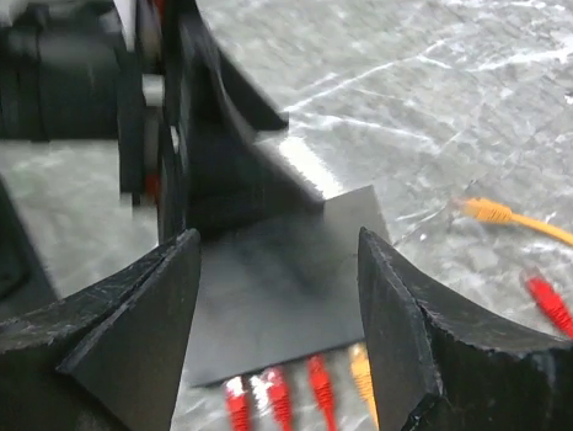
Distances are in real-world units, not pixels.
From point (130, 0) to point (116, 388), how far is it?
5.64 inches

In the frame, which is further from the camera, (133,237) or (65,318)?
(133,237)

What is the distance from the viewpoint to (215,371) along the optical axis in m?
0.33

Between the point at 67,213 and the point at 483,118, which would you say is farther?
the point at 67,213

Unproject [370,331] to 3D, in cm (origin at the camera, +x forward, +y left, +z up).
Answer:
(12.2, -2.1, -2.9)

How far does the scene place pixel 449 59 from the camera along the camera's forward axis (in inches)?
15.42

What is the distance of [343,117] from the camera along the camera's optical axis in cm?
39.5

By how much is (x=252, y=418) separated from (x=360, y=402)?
0.07m

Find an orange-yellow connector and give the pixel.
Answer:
[362,370]

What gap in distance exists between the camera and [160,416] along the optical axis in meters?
0.11

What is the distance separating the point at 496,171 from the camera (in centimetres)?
35.5

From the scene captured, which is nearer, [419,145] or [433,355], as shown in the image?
[433,355]

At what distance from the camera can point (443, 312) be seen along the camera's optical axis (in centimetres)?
8.5

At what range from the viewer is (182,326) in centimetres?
13.0

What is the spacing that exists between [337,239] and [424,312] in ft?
0.83

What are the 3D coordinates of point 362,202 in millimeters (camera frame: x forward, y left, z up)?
(343, -53, 9)

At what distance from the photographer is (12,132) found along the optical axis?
20.4cm

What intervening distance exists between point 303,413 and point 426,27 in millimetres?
322
